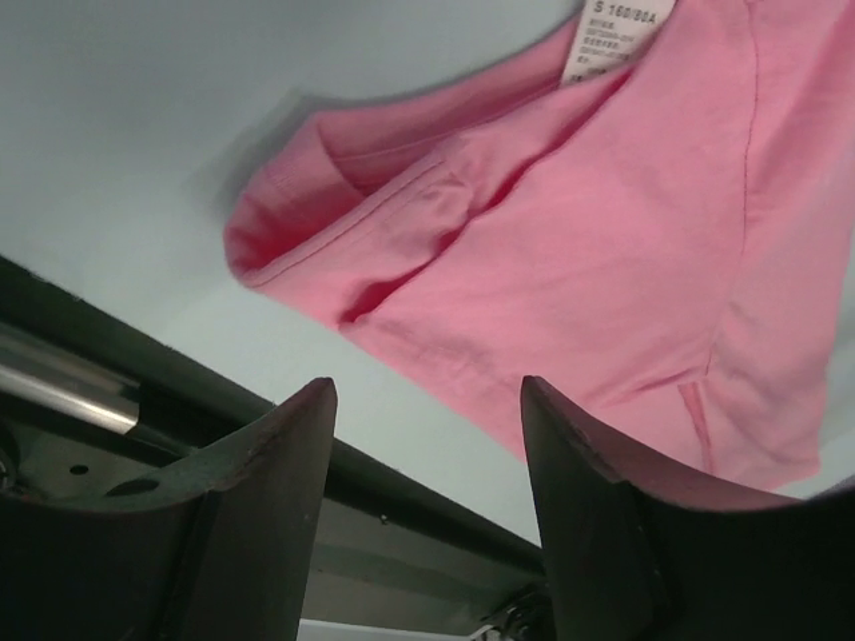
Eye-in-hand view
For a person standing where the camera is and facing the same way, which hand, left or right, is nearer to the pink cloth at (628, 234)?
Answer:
right
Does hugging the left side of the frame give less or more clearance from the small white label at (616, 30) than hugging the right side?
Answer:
more
